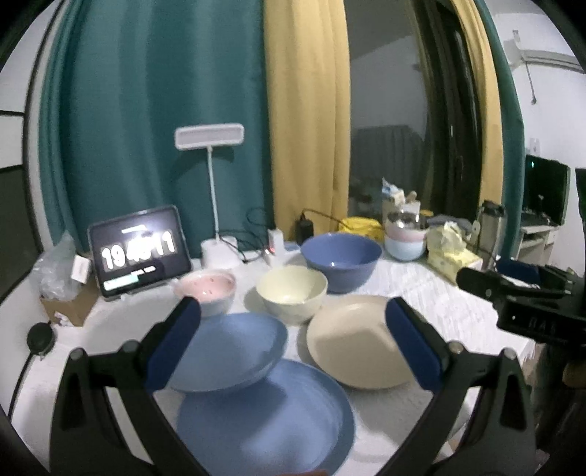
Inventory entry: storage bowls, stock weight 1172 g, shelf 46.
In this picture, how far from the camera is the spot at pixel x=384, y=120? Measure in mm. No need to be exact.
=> 1006
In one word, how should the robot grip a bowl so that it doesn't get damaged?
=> Gently
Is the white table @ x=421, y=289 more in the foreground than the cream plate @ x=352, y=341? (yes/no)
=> No
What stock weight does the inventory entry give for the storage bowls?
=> 1172 g
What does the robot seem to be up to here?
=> It seems to be arranging or picking up dishes on a table with its two grippers.
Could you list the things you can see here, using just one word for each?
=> Table, bowls, plate, curtains, clock, lamp, grippers, cables, bag, box
